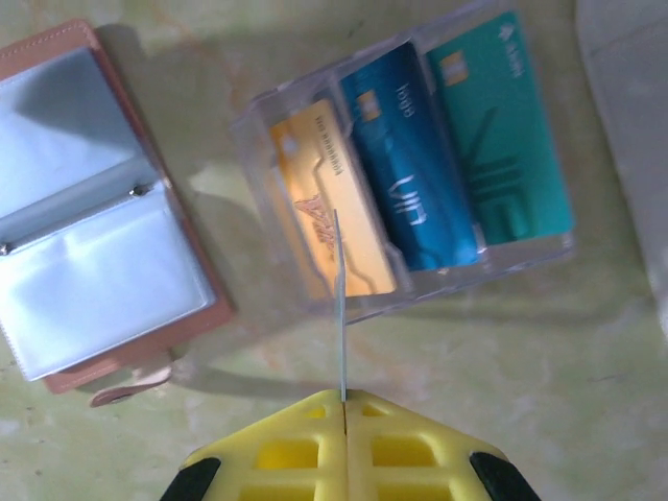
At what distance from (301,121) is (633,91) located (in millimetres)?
166

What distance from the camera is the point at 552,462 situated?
10.10 inches

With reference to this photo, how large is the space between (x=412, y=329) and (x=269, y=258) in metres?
0.090

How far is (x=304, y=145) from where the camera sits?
0.175 m

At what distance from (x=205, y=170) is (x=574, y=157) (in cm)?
19.8

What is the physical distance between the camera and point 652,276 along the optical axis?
0.785 feet

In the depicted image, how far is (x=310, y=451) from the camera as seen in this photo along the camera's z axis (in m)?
0.070

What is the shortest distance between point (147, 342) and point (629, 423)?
0.976ft

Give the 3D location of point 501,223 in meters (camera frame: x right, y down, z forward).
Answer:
(0.073, -0.012, 0.180)

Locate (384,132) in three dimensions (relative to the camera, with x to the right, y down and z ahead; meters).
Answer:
(0.020, -0.050, 0.169)

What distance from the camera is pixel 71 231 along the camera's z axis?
0.192 meters

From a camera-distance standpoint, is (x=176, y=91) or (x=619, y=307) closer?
(x=176, y=91)

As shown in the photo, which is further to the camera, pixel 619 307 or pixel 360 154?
pixel 619 307

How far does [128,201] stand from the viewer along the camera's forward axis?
0.631 feet

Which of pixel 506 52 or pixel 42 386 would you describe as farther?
pixel 42 386

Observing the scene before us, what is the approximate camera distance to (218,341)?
0.725 feet

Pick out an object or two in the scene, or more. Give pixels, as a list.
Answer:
- thin card [339, 313]
- clear tray [251, 130]

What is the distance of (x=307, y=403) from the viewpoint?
3.23 inches
